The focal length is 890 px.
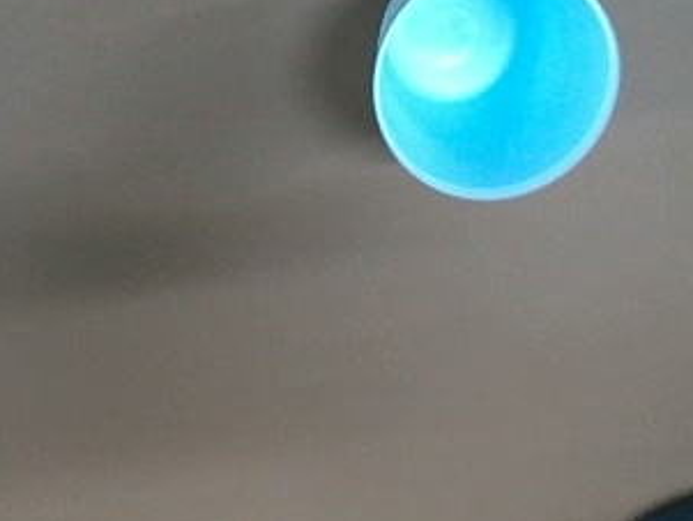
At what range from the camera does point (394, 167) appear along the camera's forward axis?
0.386 m

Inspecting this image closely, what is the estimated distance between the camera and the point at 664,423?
1.472 ft

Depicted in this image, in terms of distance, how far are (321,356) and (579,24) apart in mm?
190

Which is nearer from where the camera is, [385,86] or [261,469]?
[385,86]

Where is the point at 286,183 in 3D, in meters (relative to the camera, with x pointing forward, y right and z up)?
(0.386, -0.026, 0.033)

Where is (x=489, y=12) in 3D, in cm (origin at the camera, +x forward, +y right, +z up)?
(36.1, 5.6, 9.8)

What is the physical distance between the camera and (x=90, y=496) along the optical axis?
450 mm

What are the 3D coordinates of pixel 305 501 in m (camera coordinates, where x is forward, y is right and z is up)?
(0.458, -0.022, -0.124)

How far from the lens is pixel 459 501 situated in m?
0.463

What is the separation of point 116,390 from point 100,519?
8.1cm

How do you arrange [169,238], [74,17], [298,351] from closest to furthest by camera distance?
1. [74,17]
2. [169,238]
3. [298,351]

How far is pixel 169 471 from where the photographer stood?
44.6cm

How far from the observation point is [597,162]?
39.1 centimetres

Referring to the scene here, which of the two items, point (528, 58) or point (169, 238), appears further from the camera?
point (169, 238)

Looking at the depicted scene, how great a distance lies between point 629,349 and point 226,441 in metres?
0.197

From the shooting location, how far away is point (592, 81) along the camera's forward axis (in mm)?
311

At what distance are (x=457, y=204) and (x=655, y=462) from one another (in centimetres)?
17.5

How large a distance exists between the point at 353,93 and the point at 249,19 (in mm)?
52

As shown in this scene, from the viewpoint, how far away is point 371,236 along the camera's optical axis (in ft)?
1.309

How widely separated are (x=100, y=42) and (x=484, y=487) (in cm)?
28.5

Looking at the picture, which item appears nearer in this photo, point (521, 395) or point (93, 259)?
point (93, 259)

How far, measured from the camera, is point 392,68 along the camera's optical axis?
14.48 inches

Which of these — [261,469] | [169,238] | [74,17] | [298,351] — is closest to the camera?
[74,17]
